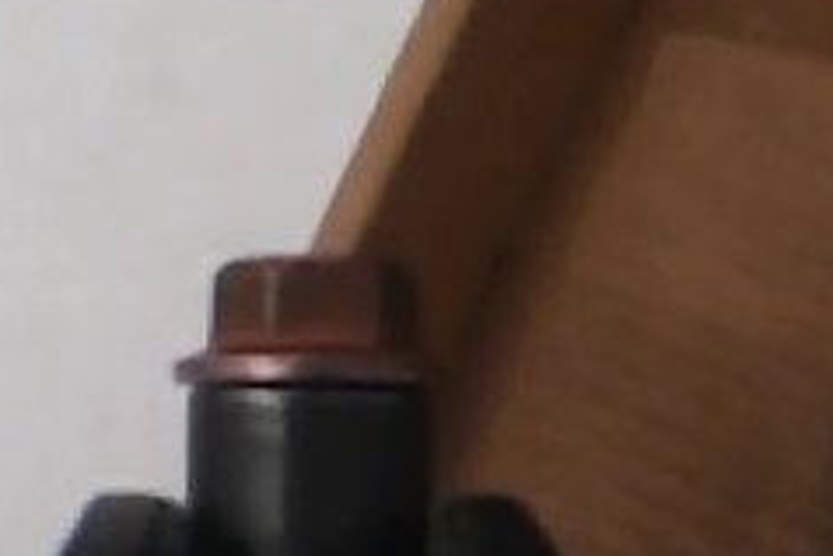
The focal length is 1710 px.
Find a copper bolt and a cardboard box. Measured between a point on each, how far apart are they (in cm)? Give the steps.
Copper bolt: pixel (292, 316), depth ≈ 11.1 cm
Cardboard box: pixel (813, 15), depth ≈ 21.2 cm
Difference across the image ≈ 6.9 cm
Depth difference = 21.2 - 11.1 = 10.1 cm
Distance = sqrt(difference across the image^2 + depth difference^2) = sqrt(6.9^2 + 10.1^2) = 12.2 cm
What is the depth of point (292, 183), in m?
0.228
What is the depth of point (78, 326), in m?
0.229
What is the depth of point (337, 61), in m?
0.232
